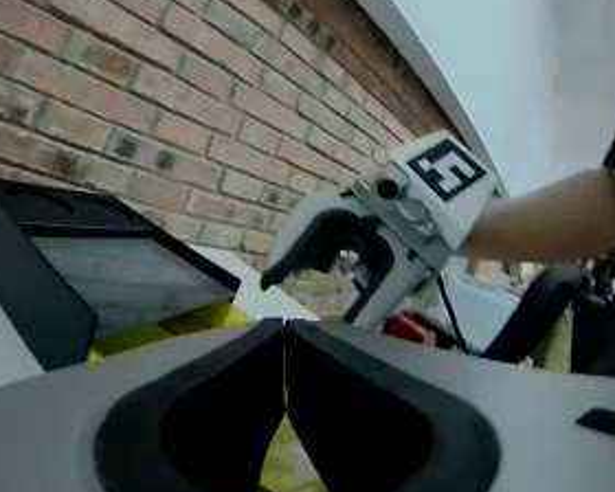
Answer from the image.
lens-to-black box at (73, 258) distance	279 mm
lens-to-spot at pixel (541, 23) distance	1687 mm
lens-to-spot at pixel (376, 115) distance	953 mm
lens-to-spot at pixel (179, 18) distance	453 mm
